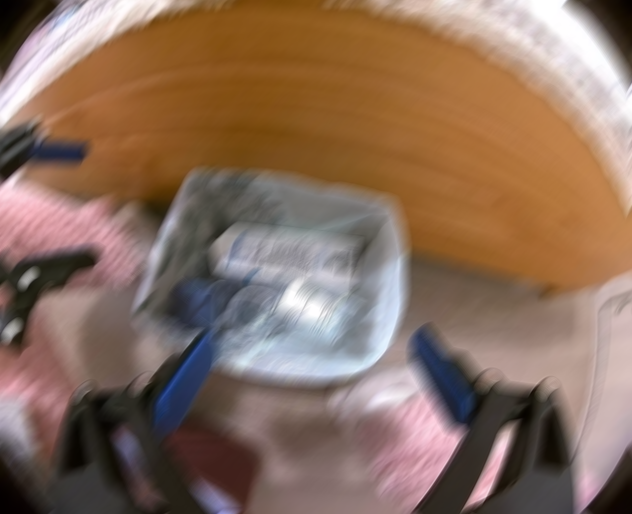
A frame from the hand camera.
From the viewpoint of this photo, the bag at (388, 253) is 23.9 centimetres away.
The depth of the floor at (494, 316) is 42.3 centimetres.
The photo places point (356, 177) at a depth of 22.9 centimetres.
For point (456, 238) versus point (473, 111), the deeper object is point (456, 238).
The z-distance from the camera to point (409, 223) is 29.0 centimetres.
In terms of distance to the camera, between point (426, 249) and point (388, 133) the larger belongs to point (426, 249).
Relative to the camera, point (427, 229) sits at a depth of 29.5 centimetres.
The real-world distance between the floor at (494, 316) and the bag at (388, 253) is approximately 39.4 centimetres.
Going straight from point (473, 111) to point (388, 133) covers 7.2 centimetres.
